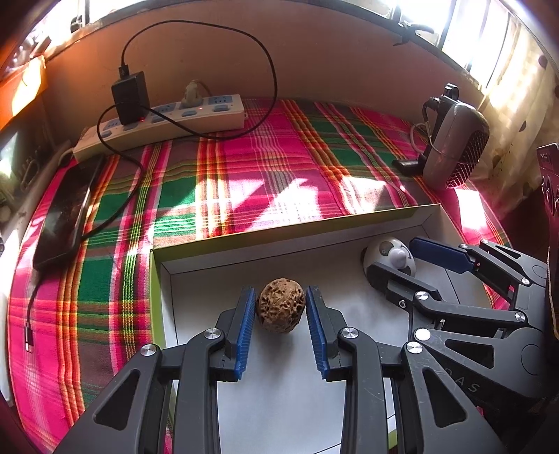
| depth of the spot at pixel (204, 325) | 5 inches. |
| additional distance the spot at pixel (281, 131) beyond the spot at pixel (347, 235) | 4 inches. |
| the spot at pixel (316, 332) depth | 3 inches. |
